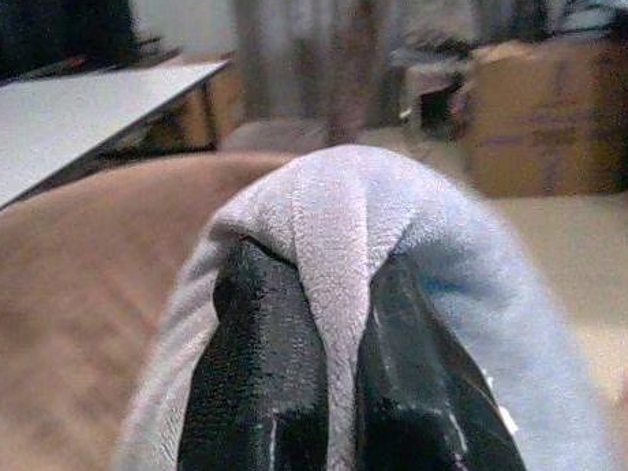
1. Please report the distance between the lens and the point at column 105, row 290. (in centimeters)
58.4 centimeters
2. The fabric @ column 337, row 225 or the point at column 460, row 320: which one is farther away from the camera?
the point at column 460, row 320
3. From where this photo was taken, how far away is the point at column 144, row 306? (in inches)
24.1 inches
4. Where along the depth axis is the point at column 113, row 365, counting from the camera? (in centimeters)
55.6 centimeters
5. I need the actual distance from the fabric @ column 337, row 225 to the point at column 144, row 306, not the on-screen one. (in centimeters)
57.2 centimeters
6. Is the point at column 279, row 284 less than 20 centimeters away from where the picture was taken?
yes
